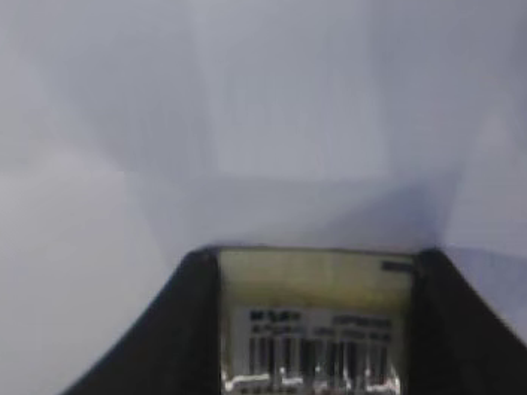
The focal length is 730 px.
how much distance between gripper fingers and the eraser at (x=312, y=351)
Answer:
approximately 1.4 centimetres
